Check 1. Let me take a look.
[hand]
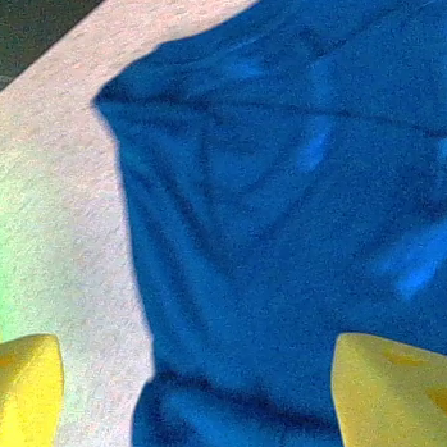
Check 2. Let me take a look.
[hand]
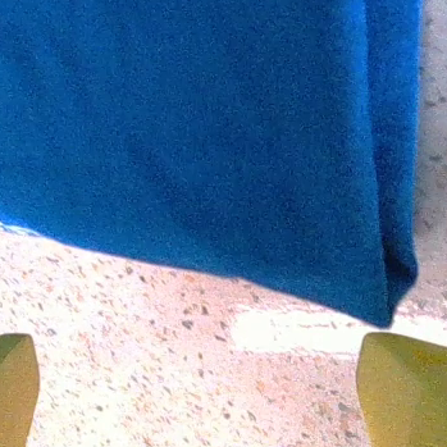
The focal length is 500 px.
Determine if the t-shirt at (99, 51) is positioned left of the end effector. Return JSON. {"answer": true}
